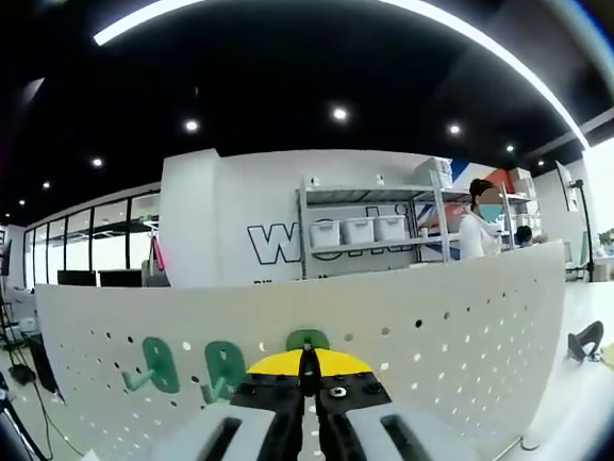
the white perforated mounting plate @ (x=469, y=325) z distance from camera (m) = 0.13
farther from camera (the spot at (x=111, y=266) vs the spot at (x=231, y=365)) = spot at (x=111, y=266)
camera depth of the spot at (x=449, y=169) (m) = 2.43
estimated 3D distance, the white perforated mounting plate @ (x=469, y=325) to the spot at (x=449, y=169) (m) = 3.00
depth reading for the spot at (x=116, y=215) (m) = 2.85
